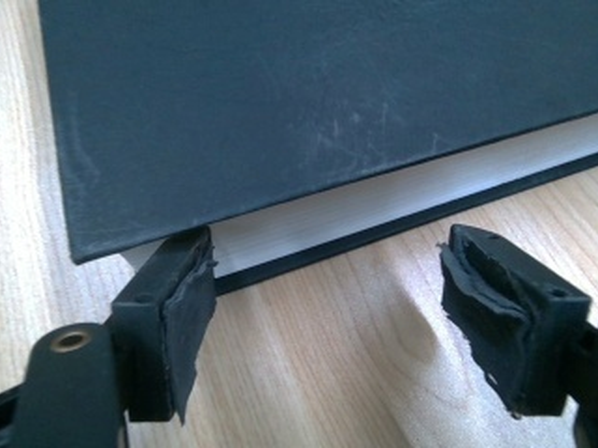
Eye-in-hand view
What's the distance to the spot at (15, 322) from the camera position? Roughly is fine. 0.11 m
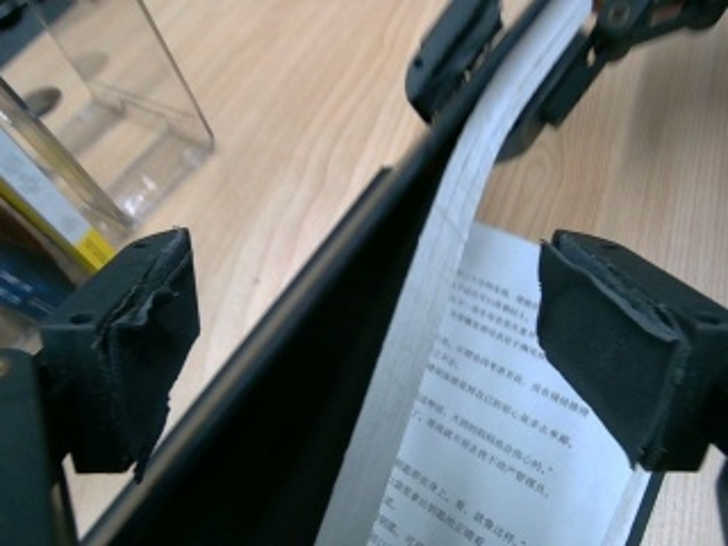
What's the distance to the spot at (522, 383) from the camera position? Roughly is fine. 0.21 m
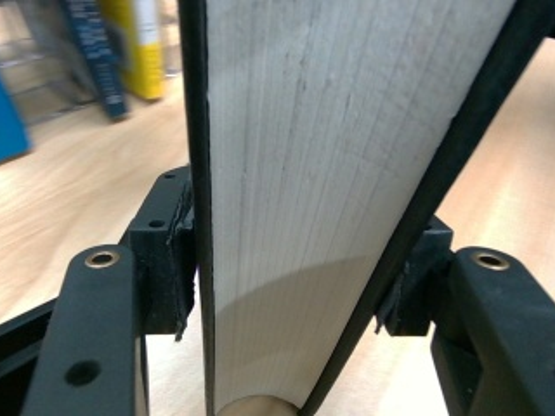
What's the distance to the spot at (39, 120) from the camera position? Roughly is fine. 0.24 m
